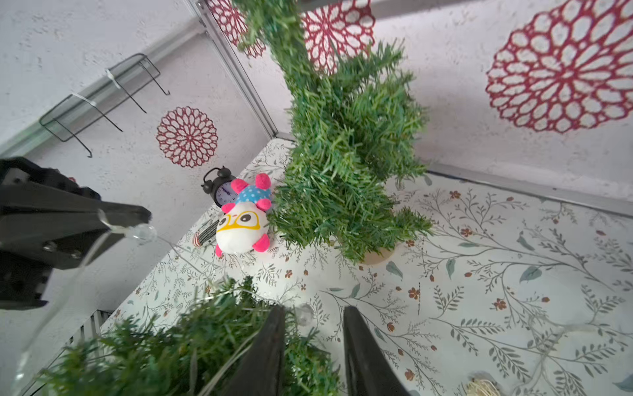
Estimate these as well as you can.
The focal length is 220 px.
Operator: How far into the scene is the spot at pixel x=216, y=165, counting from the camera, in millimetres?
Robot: 762 millimetres.
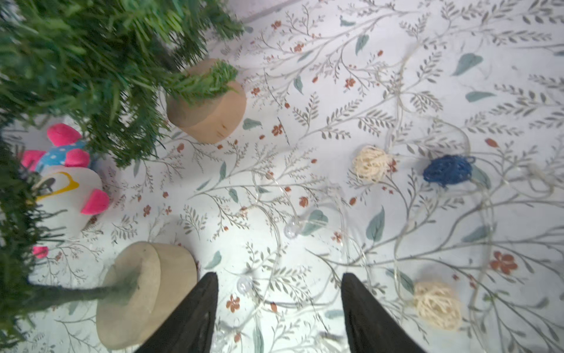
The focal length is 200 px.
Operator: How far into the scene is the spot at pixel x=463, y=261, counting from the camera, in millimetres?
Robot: 164 millimetres.
